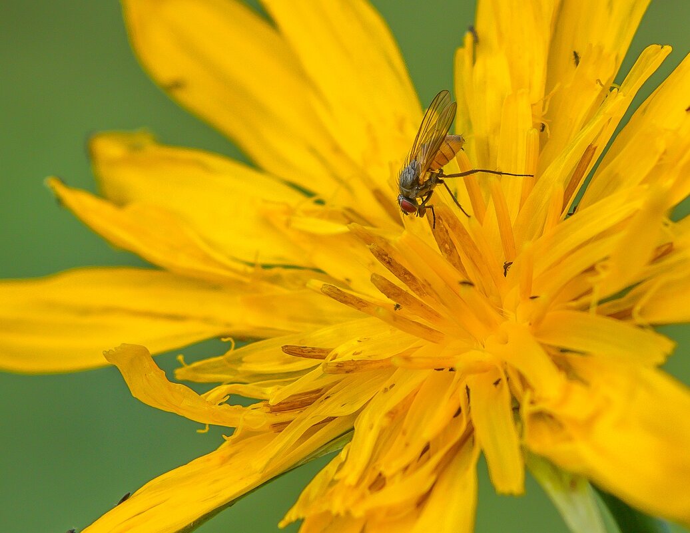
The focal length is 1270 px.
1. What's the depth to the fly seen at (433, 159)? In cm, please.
7.0 centimetres
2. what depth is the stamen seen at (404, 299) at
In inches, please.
2.6 inches
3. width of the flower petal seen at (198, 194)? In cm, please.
0.5 centimetres
